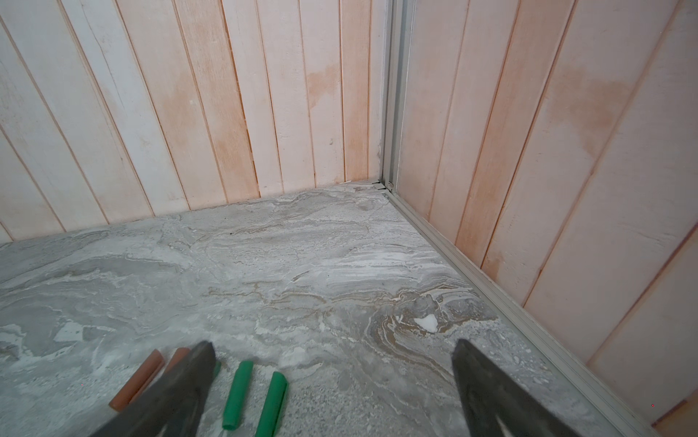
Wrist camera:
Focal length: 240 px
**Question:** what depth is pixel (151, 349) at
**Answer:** Maybe 23.3 cm.

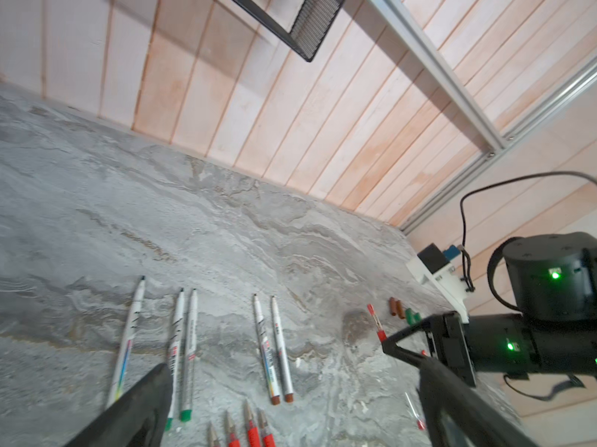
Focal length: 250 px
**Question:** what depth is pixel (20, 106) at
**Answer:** Maybe 33.8 cm.

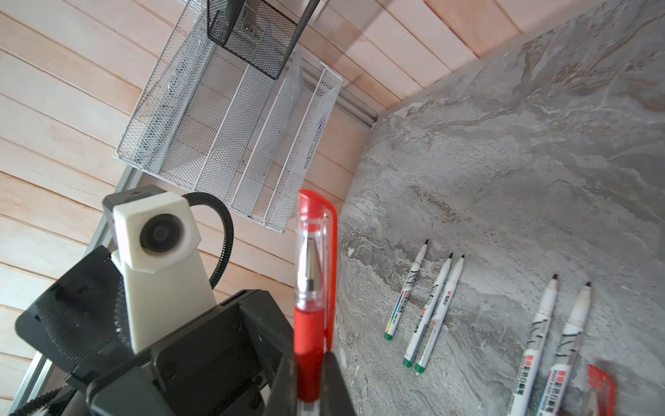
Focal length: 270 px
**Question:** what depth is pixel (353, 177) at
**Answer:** Maybe 71.5 cm.

